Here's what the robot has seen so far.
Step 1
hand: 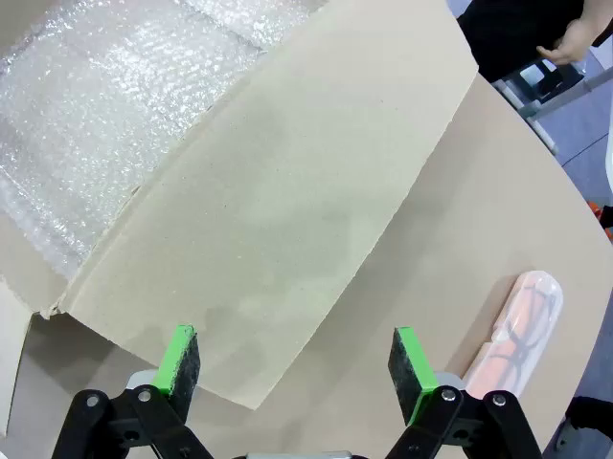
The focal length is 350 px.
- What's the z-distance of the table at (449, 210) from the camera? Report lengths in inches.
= 11.0
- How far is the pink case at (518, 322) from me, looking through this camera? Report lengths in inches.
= 11.3
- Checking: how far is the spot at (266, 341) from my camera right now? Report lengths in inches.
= 7.4
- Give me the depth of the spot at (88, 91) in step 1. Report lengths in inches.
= 8.7
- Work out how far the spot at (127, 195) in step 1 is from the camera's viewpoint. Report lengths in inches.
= 8.7
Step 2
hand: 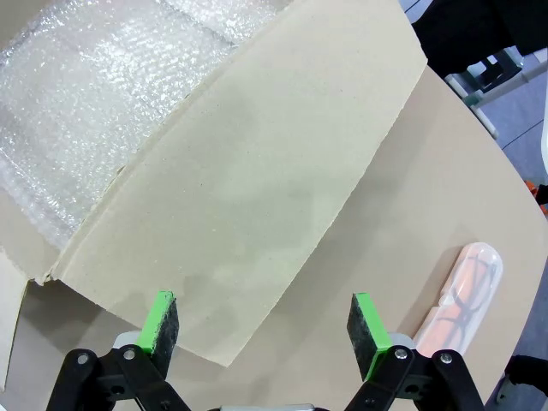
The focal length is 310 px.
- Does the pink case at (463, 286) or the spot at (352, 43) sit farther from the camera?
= pink case at (463, 286)
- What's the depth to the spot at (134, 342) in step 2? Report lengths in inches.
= 3.6
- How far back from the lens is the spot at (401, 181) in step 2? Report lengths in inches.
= 11.0
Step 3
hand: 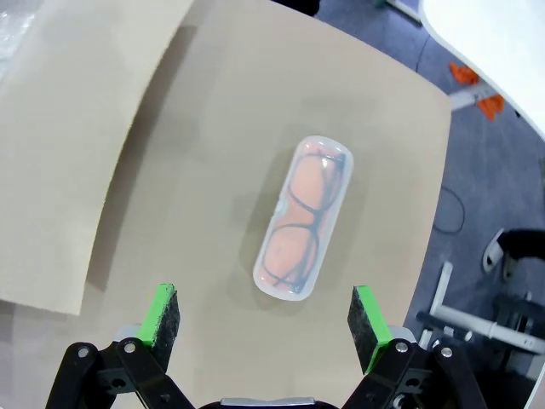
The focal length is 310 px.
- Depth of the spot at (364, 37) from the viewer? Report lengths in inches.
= 54.3
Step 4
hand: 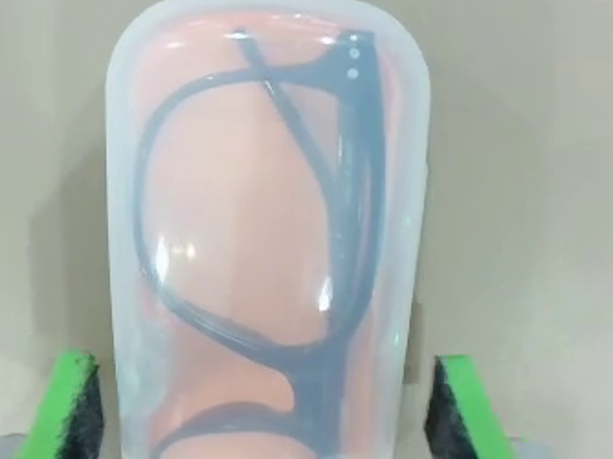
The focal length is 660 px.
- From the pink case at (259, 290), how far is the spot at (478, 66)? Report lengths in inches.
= 2.8
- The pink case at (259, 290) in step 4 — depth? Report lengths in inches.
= 5.8
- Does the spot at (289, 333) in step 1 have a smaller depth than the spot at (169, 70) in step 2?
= yes
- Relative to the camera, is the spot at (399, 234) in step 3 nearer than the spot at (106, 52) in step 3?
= no
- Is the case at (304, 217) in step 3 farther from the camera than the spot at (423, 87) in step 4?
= yes
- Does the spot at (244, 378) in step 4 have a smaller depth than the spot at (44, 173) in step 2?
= yes
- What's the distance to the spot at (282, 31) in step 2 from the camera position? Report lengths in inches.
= 6.5
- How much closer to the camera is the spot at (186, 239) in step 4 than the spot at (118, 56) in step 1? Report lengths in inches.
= 3.3
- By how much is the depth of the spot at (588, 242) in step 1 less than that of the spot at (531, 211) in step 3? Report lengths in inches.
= 51.8
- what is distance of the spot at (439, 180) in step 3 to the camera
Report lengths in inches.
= 14.3
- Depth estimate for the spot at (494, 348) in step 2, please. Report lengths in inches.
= 11.6
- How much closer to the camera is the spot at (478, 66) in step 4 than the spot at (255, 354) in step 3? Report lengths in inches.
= 6.2
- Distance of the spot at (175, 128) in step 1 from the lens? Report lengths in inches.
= 9.1
